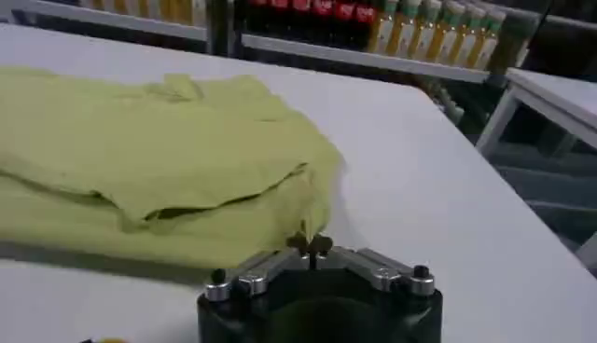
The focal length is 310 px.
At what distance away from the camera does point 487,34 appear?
3.426 ft

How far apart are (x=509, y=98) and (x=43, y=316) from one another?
1.17 metres

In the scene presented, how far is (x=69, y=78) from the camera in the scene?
41.0cm

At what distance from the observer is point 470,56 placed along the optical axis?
3.543 ft

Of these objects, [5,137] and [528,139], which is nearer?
[5,137]

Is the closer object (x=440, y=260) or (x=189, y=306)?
(x=189, y=306)

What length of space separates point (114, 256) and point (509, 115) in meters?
1.15

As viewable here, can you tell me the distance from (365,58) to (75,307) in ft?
3.52

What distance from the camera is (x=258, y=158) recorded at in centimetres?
32.0

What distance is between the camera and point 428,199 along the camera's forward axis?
325 mm

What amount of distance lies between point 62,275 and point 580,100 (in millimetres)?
1049

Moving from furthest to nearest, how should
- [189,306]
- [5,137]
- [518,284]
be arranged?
1. [5,137]
2. [518,284]
3. [189,306]

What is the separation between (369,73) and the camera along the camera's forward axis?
1.29 meters

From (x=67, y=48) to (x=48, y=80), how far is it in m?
0.15

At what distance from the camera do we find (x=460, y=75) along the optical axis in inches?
42.95

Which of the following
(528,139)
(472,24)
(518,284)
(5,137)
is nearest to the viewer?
(518,284)

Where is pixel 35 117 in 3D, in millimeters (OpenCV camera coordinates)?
(-284, -64, 325)

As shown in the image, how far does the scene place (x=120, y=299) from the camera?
0.19m

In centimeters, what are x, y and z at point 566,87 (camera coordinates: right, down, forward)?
(74.3, -25.4, 85.9)

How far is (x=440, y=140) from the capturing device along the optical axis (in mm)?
451

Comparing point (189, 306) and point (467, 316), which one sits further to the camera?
point (467, 316)

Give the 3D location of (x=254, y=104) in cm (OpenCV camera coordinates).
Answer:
(-6.7, -10.2, 43.2)

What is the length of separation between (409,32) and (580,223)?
1.06 metres
